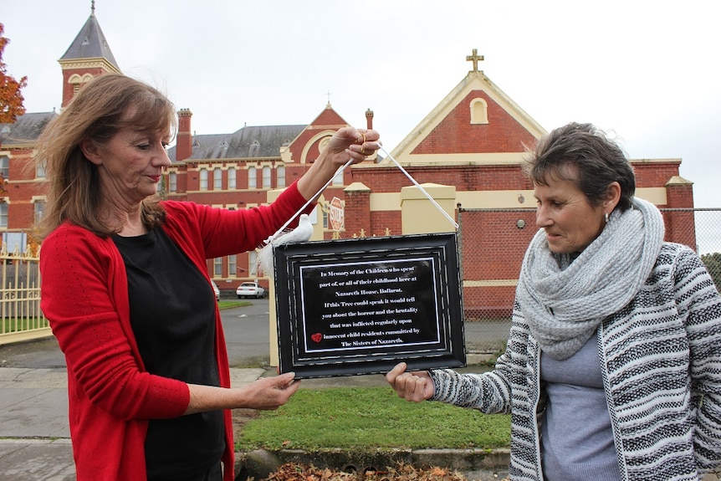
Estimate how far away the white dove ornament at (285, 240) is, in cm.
198.0
